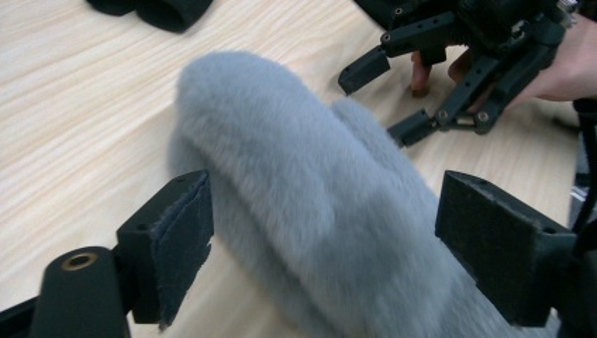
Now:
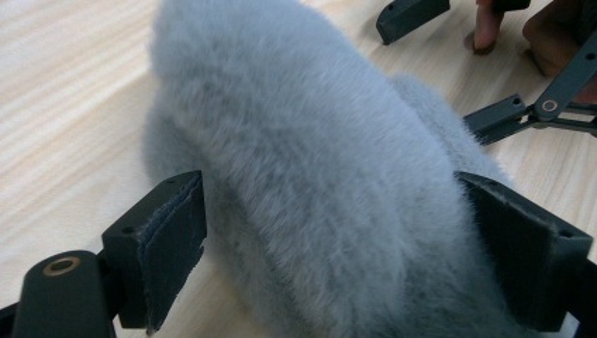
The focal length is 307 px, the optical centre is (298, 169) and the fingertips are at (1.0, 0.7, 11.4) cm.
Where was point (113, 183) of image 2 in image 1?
[145, 184]
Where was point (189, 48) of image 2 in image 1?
[198, 99]
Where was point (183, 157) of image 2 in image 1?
[197, 164]
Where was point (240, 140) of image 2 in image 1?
[230, 148]
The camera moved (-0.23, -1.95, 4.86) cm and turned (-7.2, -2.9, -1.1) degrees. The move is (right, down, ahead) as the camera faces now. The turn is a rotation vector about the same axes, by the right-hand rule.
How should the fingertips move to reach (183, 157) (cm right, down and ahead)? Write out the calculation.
Match in image 1: (197, 164)
Lens distortion: small
Corrected for the turn = (197, 164) rotated by (7.2, 2.9, 1.1) degrees = (214, 124)
Disparity in y = 124 − 157 = -33 px
Pixels from centre = 124 − 169 = -45 px
Depth = (focal length × move down − pixels from centre × move ahead) / disparity = (307 × (-1.95) − (-45) × 4.86) / (-33) = (-598.65 − (-218.7)) / (-33) = -379.95 / (-33) = 11.5 cm
Right of the camera = (x − centre x) × depth / focal length = (183 − 298) × 11.5 / 307 = -4.3 cm
Down from the camera = (y − centre y) × depth / focal length = (157 − 169) × 11.5 / 307 = -0.4 cm
Offset = (right, down, depth) − fingertips = (-4.3, -0.4, 11.5) − (1.0, 0.7, 11.4) = (-5.3, -1.1, 0.1) cm
Between the fingers? no
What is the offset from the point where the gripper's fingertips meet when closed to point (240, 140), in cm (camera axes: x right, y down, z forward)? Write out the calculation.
Match in image 1: (230, 148)
Lens distortion: small
Corrected for the turn = (230, 148) rotated by (7.2, 2.9, 1.1) degrees = (246, 108)
Disparity in y = 108 − 140 = -32 px
Pixels from centre = 108 − 169 = -61 px
Depth = (focal length × move down − pixels from centre × move ahead) / disparity = (307 × (-1.95) − (-61) × 4.86) / (-32) = (-598.65 − (-296.46)) / (-32) = -302.19 / (-32) = 9.4 cm
Right of the camera = (x − centre x) × depth / focal length = (240 − 298) × 9.4 / 307 = -1.8 cm
Down from the camera = (y − centre y) × depth / focal length = (140 − 169) × 9.4 / 307 = -0.9 cm
Offset = (right, down, depth) − fingertips = (-1.8, -0.9, 9.4) − (1.0, 0.7, 11.4) = (-2.8, -1.6, -2.0) cm
Between the fingers? no
